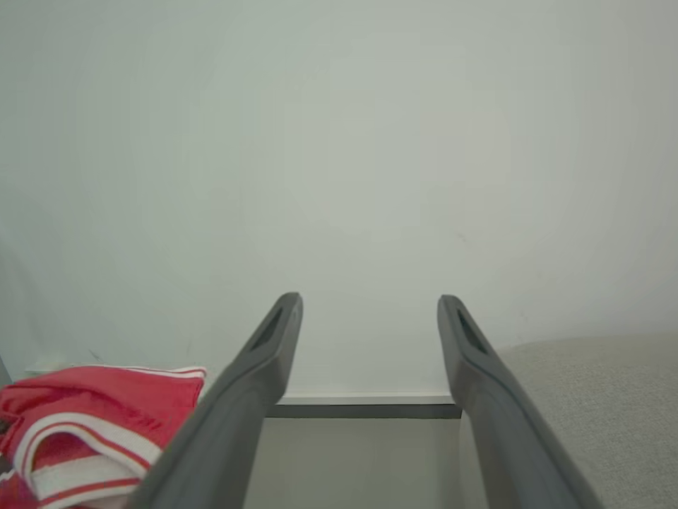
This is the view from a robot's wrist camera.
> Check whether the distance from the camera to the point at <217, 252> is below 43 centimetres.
no
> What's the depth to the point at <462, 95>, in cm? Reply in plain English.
From the viewpoint of this photo, the point at <462, 95> is 58.9 centimetres away.
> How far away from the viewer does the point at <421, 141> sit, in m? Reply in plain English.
The point at <421, 141> sits 0.623 metres from the camera.
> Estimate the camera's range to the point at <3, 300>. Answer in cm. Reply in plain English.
The point at <3, 300> sits 91.3 centimetres from the camera.
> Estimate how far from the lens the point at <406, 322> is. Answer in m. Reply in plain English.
Measured from the camera, the point at <406, 322> is 0.728 metres away.
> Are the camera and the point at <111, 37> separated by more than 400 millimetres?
yes
